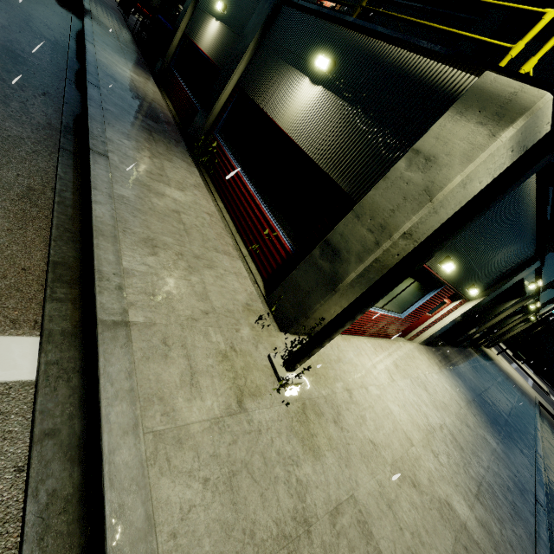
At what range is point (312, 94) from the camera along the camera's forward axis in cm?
640

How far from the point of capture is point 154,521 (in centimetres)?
211

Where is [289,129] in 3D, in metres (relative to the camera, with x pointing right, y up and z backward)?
(0.30, 3.58, -6.71)

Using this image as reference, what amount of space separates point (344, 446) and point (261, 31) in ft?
35.3

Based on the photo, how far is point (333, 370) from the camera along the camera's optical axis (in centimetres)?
536

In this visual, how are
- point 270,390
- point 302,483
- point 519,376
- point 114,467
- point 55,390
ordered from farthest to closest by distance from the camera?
point 519,376
point 270,390
point 302,483
point 55,390
point 114,467

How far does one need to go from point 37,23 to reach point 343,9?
57.4ft

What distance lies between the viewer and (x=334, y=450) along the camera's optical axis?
3881mm

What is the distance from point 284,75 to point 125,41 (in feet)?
48.2

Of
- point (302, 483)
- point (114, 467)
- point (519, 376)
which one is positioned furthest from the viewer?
point (519, 376)

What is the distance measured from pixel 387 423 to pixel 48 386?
534 cm

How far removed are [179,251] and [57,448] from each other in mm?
3171

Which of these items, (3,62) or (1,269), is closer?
(1,269)

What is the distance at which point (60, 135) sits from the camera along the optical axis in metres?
5.30

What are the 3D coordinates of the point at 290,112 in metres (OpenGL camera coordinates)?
(0.33, 4.04, -6.82)

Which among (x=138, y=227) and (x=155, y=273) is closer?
(x=155, y=273)

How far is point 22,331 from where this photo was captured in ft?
8.75

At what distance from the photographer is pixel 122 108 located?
7855 millimetres

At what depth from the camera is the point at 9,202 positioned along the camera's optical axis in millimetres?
3584

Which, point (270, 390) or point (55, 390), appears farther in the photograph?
point (270, 390)

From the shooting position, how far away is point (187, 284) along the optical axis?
4.32 metres

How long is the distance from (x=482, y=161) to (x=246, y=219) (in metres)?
4.96

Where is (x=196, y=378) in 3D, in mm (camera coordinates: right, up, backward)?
(-936, -1189, -3238)
